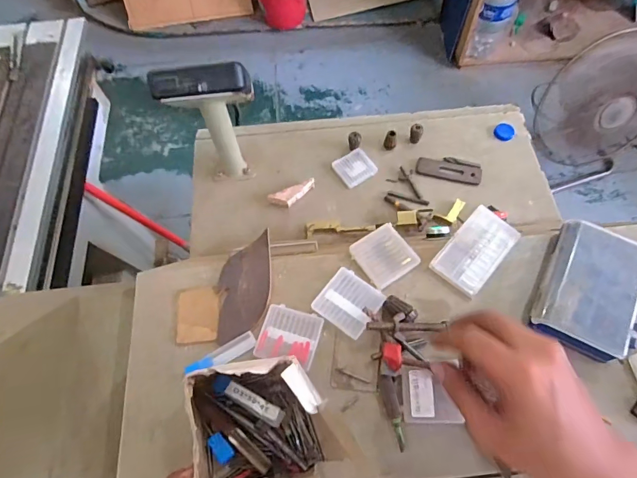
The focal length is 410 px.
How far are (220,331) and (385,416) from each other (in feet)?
0.558

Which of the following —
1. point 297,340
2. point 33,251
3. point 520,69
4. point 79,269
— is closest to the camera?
point 297,340

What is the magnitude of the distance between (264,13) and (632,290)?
85.40 inches

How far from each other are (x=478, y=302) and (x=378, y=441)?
159mm

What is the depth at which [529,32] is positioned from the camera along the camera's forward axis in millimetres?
2128

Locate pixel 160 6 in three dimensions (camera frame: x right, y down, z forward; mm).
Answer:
(-809, -1193, 2173)

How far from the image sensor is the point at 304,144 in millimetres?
666

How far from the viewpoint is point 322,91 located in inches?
77.46

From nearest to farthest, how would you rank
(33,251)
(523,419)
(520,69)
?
(523,419)
(33,251)
(520,69)

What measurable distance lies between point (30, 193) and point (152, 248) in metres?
0.659

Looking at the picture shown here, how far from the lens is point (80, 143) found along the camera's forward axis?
3.522 ft

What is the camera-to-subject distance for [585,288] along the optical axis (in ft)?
1.164

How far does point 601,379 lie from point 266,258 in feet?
1.085

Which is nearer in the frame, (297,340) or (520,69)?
(297,340)

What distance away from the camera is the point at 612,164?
1684mm

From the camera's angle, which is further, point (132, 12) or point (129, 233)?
point (132, 12)

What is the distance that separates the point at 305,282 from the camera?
16.02 inches

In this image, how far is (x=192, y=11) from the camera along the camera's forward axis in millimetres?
2188

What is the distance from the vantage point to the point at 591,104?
148.2cm

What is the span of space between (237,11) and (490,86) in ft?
4.377

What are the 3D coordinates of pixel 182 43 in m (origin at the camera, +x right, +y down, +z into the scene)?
(-0.736, -1.059, 2.278)

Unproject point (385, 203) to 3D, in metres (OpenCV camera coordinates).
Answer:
(0.103, -0.053, 0.611)

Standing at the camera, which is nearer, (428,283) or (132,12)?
(428,283)
